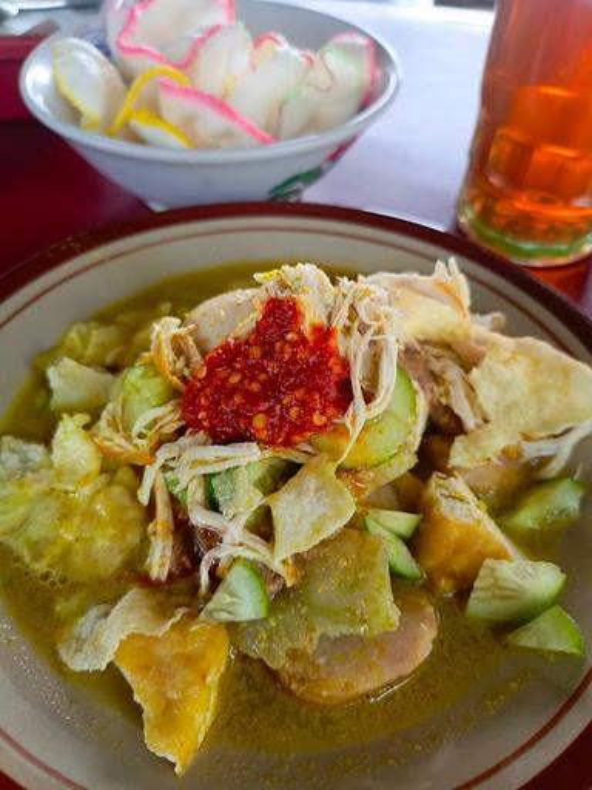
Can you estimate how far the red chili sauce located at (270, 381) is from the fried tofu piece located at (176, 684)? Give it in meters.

around 0.094 m

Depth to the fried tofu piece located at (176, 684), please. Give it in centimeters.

around 34.7 cm

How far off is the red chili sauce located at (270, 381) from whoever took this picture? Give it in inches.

around 14.3 in

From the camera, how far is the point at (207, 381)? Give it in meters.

around 0.372 m

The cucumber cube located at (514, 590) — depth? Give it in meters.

around 0.365 m

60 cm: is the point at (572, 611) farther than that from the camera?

no

